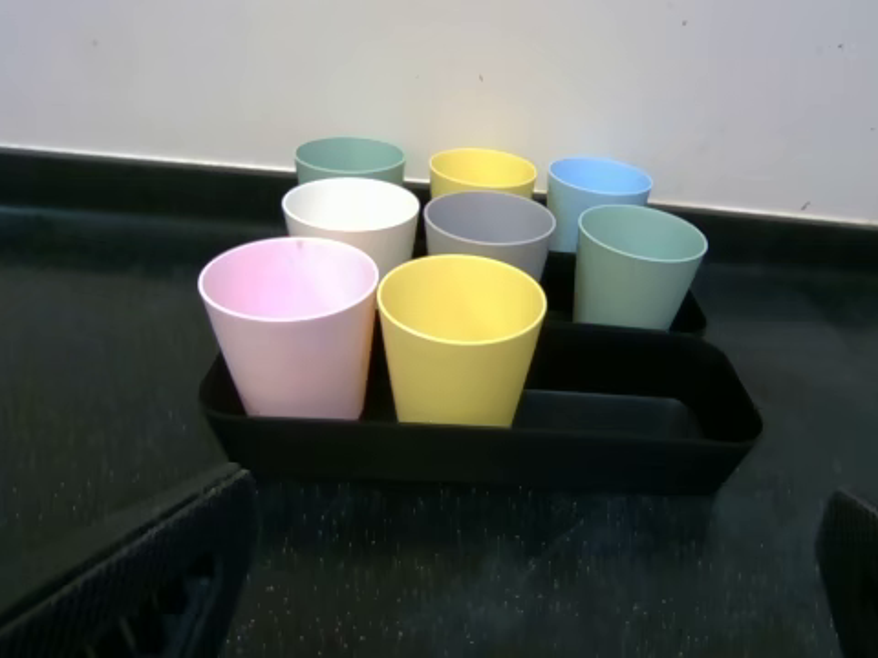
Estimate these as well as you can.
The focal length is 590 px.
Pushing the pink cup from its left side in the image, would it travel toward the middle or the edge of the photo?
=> the middle
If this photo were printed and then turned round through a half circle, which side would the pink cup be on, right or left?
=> right
